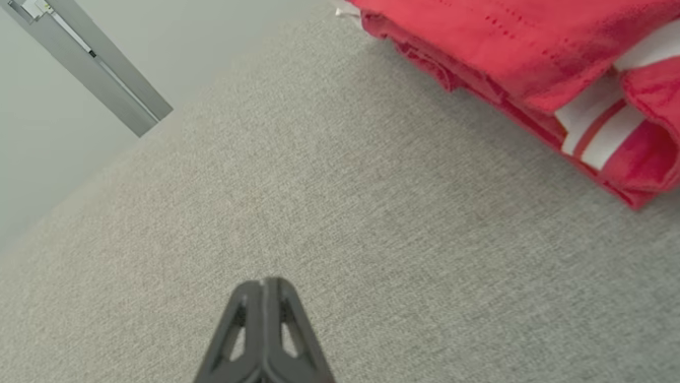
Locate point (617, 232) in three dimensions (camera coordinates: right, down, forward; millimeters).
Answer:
(83, 13, 169)

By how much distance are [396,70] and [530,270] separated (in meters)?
0.138

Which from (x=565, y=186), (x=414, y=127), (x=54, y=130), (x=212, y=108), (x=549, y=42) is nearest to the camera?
(x=549, y=42)

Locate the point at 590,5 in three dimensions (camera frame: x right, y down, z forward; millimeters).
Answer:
(64, -48, 149)

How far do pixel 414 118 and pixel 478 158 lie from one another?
0.144 feet

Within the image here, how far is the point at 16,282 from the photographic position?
1.187 feet

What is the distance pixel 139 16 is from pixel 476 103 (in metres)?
0.616

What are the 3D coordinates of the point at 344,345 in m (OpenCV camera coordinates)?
(0.002, 0.057, 0.183)

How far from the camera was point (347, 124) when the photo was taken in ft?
0.872

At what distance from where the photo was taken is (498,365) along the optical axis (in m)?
0.158

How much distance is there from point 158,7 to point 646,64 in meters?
0.679

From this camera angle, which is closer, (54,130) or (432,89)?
(432,89)

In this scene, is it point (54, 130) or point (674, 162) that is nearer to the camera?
point (674, 162)

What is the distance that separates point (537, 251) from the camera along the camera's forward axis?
0.577 feet

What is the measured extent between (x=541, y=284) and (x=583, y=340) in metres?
0.021

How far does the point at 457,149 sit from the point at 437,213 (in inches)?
1.24

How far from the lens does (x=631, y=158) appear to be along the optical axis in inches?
6.58

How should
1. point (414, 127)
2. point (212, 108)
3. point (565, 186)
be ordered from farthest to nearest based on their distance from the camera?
point (212, 108) > point (414, 127) > point (565, 186)

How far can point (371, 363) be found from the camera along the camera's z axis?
0.573 feet

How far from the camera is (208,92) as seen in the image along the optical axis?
1.338 ft

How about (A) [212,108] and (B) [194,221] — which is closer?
(B) [194,221]

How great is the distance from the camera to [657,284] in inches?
6.09

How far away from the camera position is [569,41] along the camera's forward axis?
147 mm
